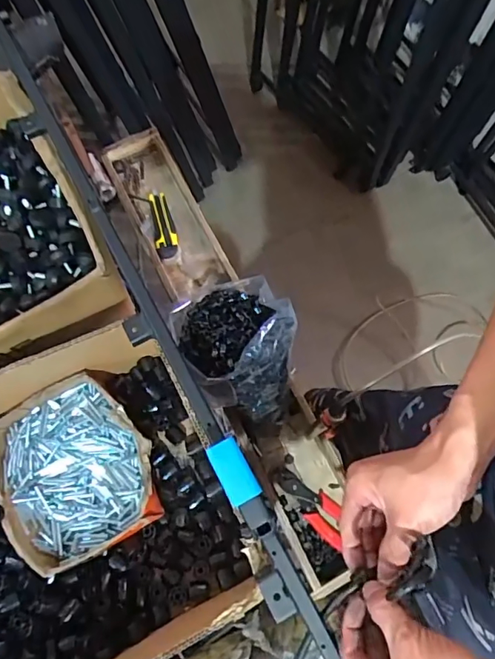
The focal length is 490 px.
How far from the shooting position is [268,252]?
5.392 ft

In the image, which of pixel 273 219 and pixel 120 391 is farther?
pixel 273 219

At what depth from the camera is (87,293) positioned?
558mm

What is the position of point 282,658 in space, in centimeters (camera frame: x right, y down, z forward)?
(3.0, 28.4, 42.1)

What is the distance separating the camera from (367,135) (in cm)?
165.7

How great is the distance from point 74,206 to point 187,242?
352mm

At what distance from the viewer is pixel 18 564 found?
1.760 ft

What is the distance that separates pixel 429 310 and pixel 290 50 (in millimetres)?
1107

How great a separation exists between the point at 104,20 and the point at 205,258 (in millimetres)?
620

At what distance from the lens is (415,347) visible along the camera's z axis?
1.462m

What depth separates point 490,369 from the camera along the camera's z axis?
15.34 inches

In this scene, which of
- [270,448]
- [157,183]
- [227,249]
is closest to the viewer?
[270,448]

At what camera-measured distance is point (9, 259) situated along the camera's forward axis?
62.5cm

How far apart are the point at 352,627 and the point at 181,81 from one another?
4.690 ft

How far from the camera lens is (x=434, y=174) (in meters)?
1.661

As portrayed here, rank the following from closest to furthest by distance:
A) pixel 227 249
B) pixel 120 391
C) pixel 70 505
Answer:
pixel 70 505 → pixel 120 391 → pixel 227 249

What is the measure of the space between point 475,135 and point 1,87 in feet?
4.912

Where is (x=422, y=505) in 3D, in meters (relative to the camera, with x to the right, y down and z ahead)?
(0.138, 0.139, 0.386)

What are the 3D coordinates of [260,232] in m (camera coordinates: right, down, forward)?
(0.043, -0.323, 1.631)

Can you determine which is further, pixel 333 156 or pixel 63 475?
pixel 333 156

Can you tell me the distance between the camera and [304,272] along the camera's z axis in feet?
5.492

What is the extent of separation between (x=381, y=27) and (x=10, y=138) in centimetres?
179.5

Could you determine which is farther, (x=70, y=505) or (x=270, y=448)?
(x=270, y=448)
